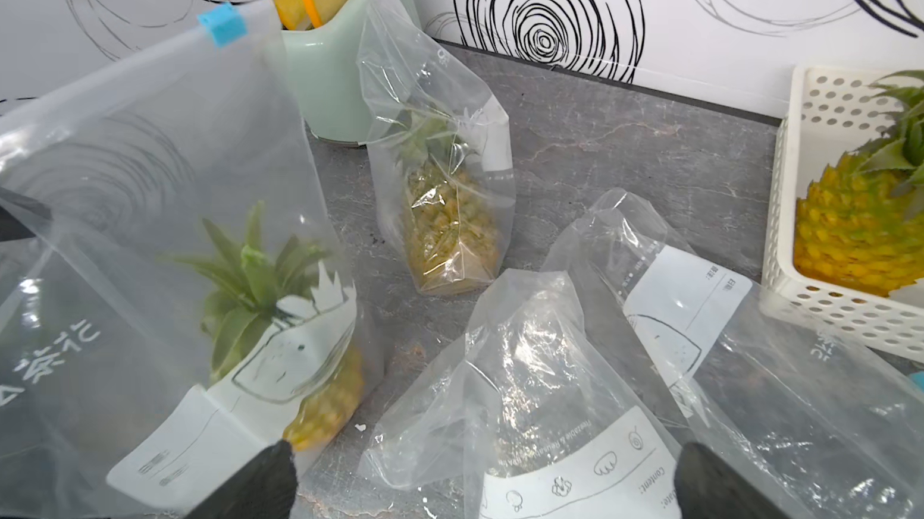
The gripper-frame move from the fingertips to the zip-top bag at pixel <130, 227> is 16.1 centimetres left, 1.1 centimetres up and 9.7 centimetres forward.
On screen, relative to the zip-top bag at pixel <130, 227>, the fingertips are lower.
